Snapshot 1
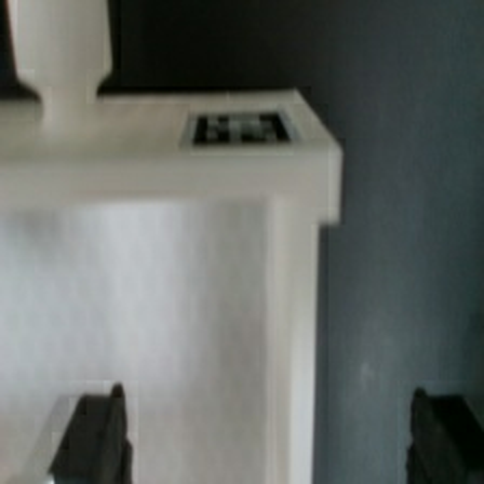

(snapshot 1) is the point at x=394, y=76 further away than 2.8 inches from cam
Yes.

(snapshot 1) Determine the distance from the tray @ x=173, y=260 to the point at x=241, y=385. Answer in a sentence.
That's roughly 1.3 inches.

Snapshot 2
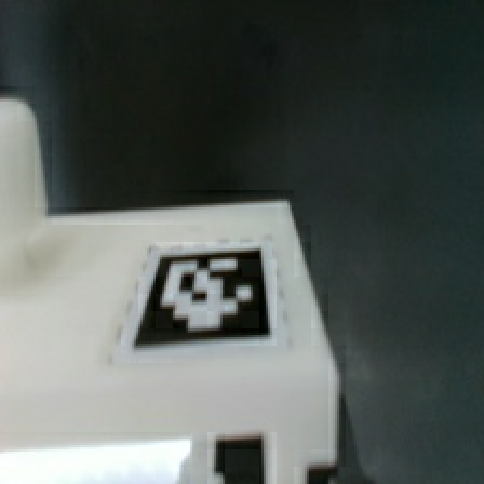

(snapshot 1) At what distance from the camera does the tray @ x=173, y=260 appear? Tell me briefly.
Approximately 4.3 inches.

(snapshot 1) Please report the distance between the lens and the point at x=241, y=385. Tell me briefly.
Looks like 4.7 inches.

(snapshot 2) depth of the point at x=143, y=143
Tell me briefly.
5.1 inches or so.

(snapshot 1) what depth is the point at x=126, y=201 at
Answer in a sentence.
It's 2.4 inches away.

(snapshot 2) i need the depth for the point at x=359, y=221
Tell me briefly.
Somewhere near 5.4 inches.

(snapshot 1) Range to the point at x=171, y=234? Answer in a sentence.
I'd estimate 4.2 inches.

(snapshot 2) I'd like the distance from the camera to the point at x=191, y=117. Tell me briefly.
Depth: 5.1 inches.

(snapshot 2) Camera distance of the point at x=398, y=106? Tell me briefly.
Estimated at 5.1 inches.

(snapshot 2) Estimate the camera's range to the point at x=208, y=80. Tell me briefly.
Looks like 5.0 inches.

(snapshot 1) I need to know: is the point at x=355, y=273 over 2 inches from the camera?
Yes.

